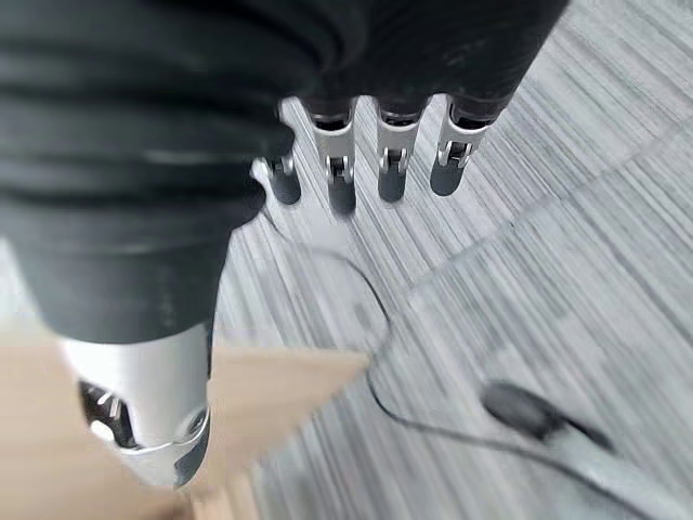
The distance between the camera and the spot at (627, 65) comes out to 615 millimeters.
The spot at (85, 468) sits 328 millimeters from the camera.
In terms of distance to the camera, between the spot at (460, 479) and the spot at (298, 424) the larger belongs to the spot at (298, 424).
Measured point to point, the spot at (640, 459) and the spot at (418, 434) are 315 millimeters apart.
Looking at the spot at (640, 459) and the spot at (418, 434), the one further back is the spot at (418, 434).
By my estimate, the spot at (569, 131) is 633 millimeters from the camera.
